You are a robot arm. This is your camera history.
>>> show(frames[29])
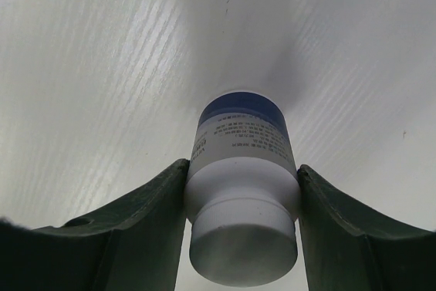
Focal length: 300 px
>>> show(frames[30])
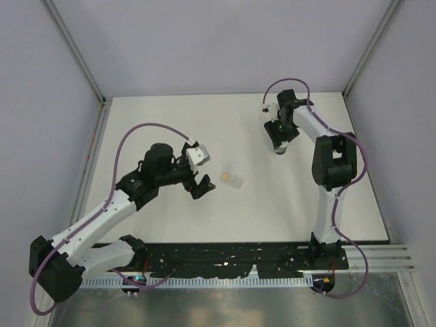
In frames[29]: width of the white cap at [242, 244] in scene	3.5 centimeters
